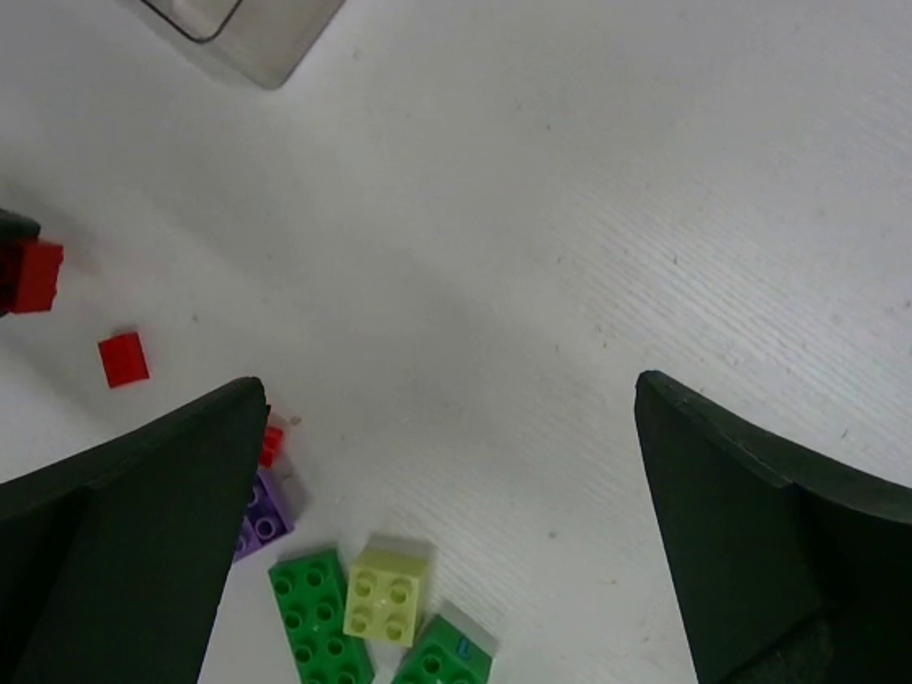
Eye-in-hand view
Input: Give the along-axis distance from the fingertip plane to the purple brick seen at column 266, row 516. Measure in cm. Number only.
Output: 3.0
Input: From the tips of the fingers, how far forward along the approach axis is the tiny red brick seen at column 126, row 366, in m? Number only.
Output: 0.096
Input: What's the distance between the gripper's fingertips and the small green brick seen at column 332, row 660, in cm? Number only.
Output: 20.9
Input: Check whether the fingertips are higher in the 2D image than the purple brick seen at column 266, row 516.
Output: yes
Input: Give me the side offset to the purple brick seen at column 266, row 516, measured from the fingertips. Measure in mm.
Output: left: 85
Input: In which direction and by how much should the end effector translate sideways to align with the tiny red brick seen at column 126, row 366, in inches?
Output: left: 6.4
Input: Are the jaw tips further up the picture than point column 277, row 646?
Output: yes
